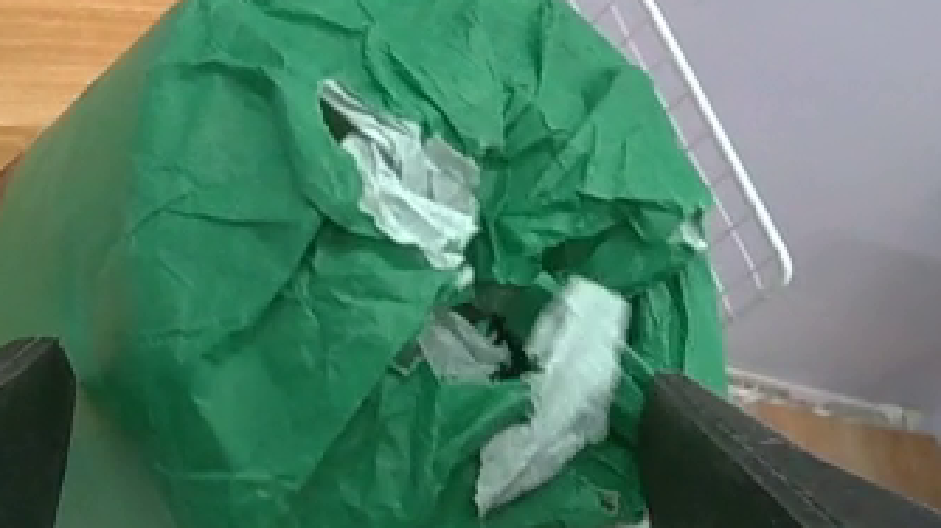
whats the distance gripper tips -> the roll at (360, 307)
2.3 cm
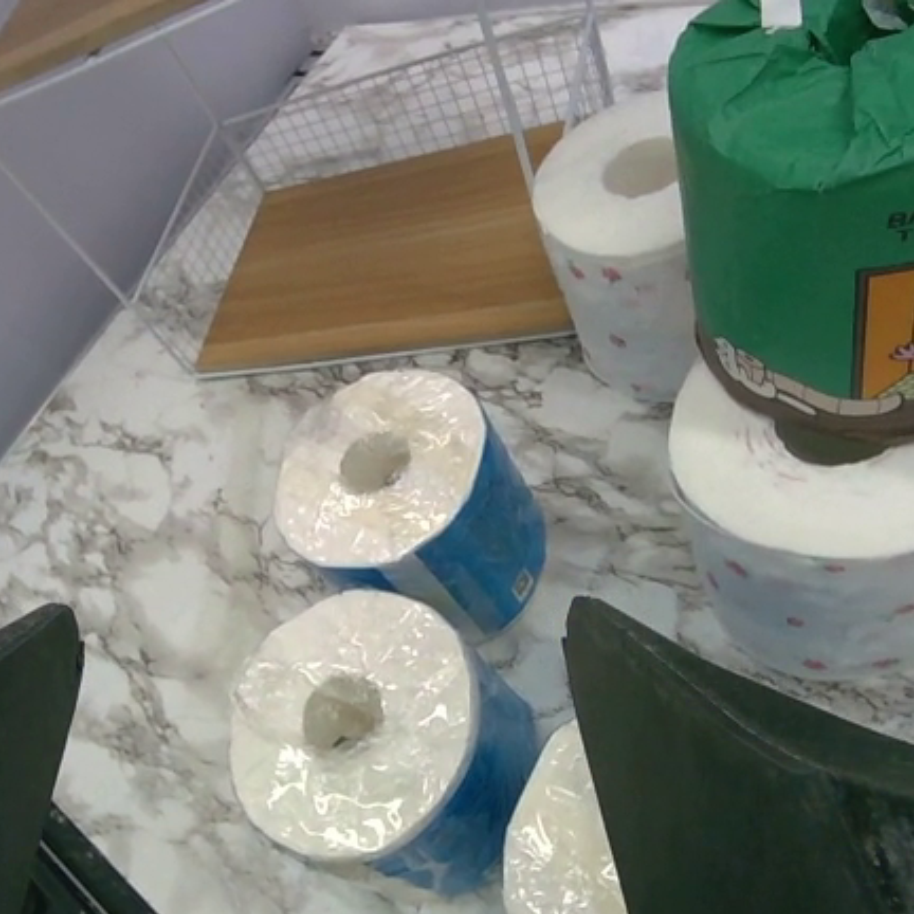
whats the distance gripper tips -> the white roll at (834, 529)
20.1 cm
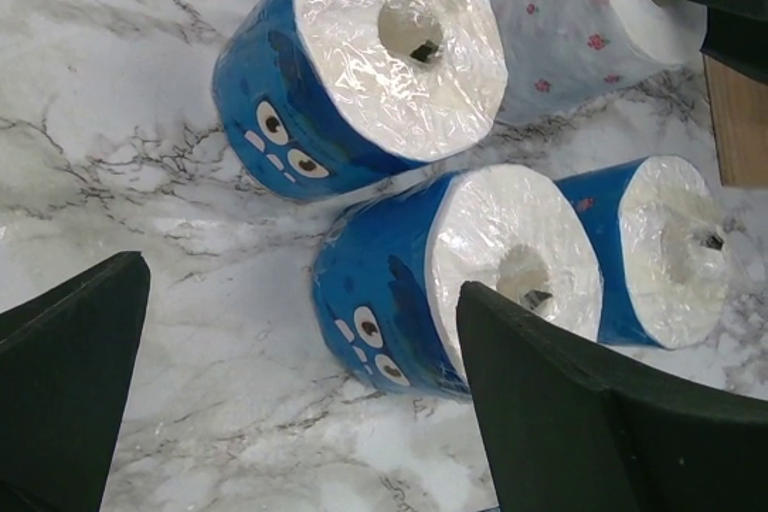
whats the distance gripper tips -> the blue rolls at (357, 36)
11.9 cm
